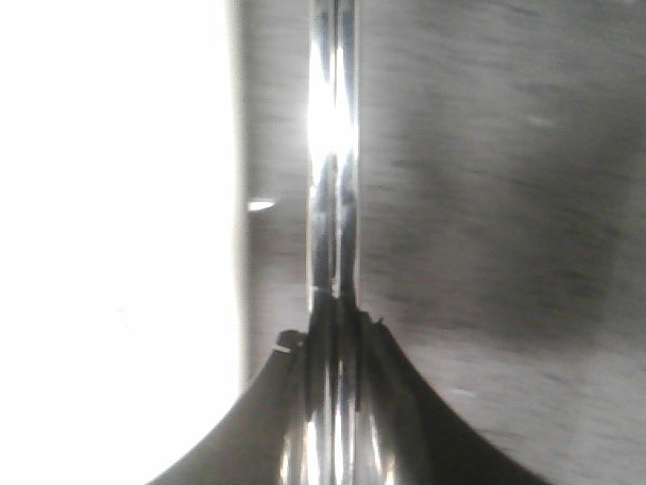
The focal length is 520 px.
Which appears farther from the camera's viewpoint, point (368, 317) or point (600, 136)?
point (600, 136)

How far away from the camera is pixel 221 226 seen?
15.8 centimetres

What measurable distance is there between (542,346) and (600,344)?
17 millimetres

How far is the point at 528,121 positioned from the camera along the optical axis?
0.144m

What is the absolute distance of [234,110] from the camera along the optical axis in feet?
0.485

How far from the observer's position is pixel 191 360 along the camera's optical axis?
17.2cm

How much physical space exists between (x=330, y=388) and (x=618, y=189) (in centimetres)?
9.7

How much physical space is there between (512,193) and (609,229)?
2.9 centimetres

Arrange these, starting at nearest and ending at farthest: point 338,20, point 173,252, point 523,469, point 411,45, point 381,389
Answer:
point 523,469
point 381,389
point 338,20
point 411,45
point 173,252

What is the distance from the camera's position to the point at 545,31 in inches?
5.42

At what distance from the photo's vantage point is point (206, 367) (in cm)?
17.2

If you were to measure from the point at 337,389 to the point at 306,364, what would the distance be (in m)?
0.029

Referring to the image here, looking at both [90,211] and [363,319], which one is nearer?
[363,319]

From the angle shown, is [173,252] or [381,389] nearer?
[381,389]

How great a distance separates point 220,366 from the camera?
0.171 m

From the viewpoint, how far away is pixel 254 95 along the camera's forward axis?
149 millimetres

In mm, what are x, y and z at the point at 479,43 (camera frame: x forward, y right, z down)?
(140, 42, -54)

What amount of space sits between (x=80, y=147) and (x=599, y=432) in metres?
0.182

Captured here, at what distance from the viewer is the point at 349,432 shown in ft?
0.413

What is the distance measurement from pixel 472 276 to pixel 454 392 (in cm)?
3.9

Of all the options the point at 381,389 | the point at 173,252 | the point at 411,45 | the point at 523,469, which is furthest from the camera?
the point at 173,252

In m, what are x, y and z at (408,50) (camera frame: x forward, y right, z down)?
(0.142, 0.023, -0.052)

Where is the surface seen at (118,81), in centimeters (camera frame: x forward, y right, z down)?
(15.0, -5.9, -4.6)
